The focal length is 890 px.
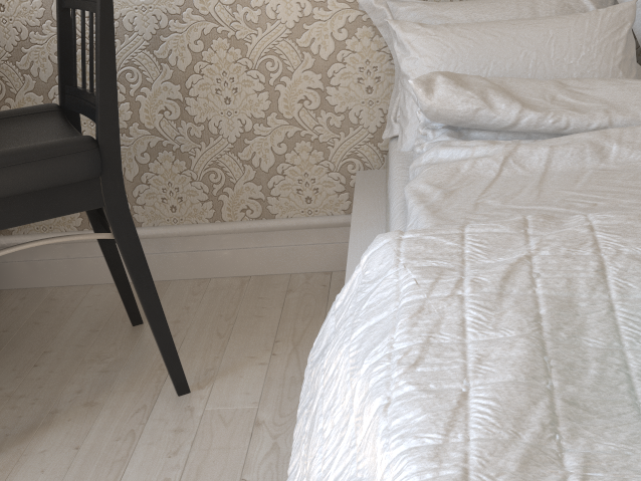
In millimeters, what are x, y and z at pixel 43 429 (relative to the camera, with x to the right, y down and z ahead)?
(-562, 381, 1840)

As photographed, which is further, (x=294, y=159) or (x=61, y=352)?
(x=294, y=159)

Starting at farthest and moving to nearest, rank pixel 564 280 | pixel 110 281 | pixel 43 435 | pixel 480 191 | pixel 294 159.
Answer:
pixel 110 281 → pixel 294 159 → pixel 43 435 → pixel 480 191 → pixel 564 280

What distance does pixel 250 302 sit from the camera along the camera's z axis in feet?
7.54

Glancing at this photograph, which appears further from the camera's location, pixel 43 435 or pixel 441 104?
pixel 43 435

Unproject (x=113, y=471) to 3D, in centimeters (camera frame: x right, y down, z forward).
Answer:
(-38, 43, 169)

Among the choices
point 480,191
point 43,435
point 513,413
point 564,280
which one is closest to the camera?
point 513,413

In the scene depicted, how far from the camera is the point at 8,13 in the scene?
2240 millimetres

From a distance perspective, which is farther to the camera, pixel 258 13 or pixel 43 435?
pixel 258 13

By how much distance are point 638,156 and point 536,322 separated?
0.72 m

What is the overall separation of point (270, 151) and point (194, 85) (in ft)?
0.86

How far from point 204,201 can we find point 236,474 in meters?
0.94

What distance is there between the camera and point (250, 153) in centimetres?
234

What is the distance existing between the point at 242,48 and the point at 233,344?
74 centimetres

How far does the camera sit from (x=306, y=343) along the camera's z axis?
6.79ft

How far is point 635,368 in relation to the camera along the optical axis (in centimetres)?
90

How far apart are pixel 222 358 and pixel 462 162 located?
78 centimetres

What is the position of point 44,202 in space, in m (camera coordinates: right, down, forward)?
(-0.52, -0.07, 1.65)

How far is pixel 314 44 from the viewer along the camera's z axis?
222 centimetres

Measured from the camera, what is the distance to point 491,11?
1995 mm

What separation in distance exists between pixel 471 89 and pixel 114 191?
72 centimetres

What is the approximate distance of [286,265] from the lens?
2.44m

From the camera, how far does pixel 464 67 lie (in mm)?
1873
